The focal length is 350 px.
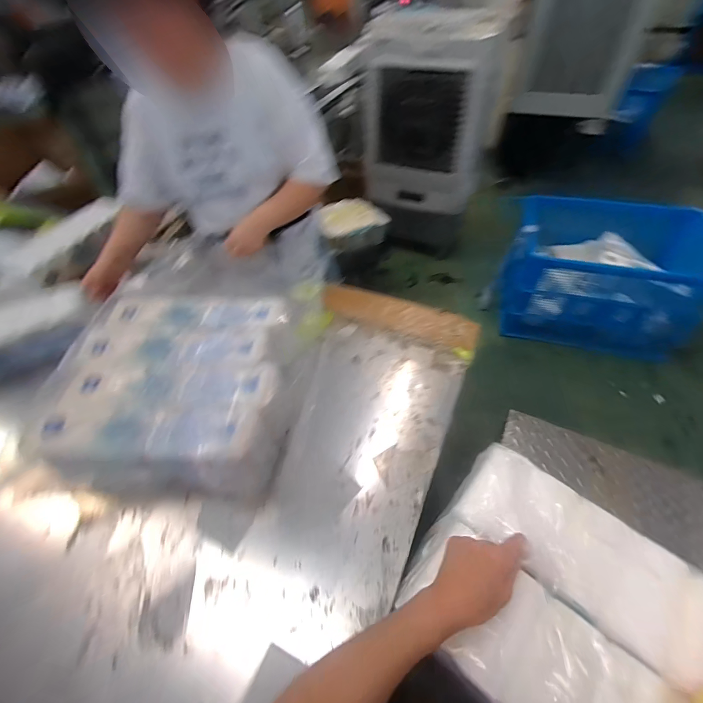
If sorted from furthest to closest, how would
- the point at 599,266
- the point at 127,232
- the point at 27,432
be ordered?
the point at 599,266, the point at 127,232, the point at 27,432

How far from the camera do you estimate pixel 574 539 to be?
43.9cm

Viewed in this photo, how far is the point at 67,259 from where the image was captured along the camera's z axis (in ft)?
3.044

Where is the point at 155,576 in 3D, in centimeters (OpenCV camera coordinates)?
(-29.1, 33.2, 52.2)

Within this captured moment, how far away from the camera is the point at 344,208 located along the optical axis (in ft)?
5.219

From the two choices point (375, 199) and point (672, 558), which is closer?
point (672, 558)

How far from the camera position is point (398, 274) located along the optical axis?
1981 millimetres

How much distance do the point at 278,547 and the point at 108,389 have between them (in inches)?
15.67

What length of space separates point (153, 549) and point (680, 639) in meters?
0.680

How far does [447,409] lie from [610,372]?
135.0 centimetres

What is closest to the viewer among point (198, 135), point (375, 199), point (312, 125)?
point (198, 135)

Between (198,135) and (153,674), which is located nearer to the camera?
(153,674)

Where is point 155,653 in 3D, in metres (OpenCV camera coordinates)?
(-0.254, 0.391, 0.458)

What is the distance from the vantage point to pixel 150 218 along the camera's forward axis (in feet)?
3.673

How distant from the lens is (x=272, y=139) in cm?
80.1

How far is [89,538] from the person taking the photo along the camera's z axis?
0.558 m

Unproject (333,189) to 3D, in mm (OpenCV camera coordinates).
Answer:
(-124, -1105, 2404)

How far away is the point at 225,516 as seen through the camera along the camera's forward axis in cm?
58.7

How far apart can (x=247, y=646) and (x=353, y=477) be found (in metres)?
0.277

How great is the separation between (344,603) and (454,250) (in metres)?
2.045

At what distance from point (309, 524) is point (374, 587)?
139 mm

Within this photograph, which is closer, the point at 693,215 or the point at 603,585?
the point at 603,585

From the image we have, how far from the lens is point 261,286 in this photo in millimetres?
914
